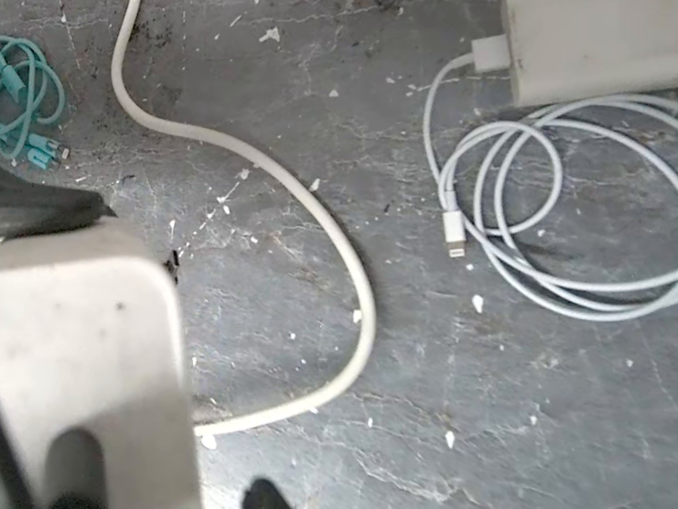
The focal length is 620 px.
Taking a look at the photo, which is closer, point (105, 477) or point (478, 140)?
point (105, 477)

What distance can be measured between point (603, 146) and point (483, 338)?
3.59 inches

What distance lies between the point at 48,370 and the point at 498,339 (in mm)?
264

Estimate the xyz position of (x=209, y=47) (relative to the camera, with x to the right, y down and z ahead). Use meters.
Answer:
(-0.070, -0.108, 0.337)

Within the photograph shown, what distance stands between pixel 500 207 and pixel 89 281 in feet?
0.85

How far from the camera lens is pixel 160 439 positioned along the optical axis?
0.255 feet

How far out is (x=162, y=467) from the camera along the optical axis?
0.08 m

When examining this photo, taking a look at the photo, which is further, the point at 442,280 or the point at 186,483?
the point at 442,280

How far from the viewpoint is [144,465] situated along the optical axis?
3.04 inches

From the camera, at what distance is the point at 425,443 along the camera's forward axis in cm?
31.9

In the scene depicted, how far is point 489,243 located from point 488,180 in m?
0.03

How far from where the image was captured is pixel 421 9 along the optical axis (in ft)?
1.06

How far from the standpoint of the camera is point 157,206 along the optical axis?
339mm

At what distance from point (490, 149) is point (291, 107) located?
0.303 feet

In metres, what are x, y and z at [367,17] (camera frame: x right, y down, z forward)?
(0.014, -0.112, 0.326)

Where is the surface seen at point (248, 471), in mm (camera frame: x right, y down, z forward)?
(-48, 100, 329)

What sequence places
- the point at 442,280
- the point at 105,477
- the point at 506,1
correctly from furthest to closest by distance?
the point at 442,280, the point at 506,1, the point at 105,477

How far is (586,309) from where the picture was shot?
0.31m

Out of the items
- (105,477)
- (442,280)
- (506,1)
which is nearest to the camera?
(105,477)

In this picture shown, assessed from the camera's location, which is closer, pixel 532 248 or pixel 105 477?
pixel 105 477

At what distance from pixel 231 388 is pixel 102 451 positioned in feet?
0.86

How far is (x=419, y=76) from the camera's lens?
32.2 centimetres

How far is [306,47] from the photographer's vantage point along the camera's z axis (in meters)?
0.33
